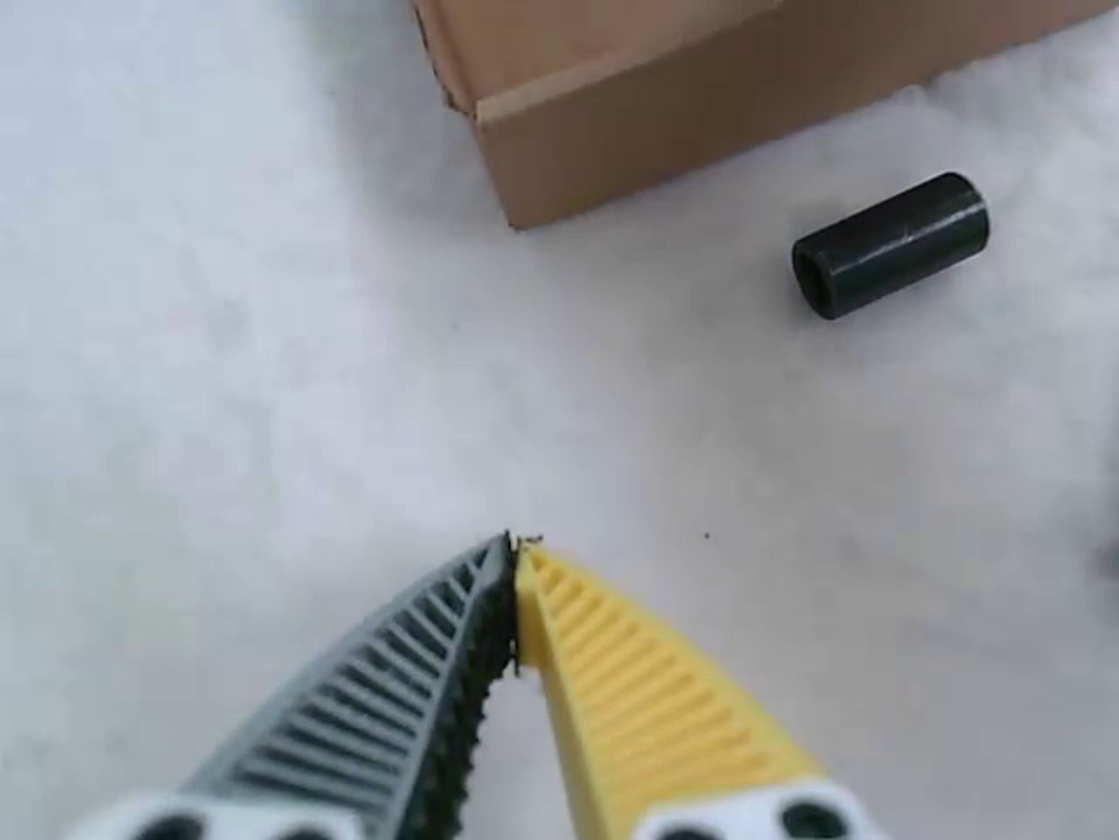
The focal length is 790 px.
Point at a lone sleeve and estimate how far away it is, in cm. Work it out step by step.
Location: (889, 242)
Edge pixels: (874, 204), (910, 284)
Size in the image = sqrt((910 - 874)**2 + (284 - 204)**2) = 88 px
Real size ~ 1.8 cm
Depth = focal length * real size / size in the image = 790 * 1.8 / 88 = 16.2 cm
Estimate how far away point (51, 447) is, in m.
0.190
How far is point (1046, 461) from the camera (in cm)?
15.4
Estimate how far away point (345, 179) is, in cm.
20.1
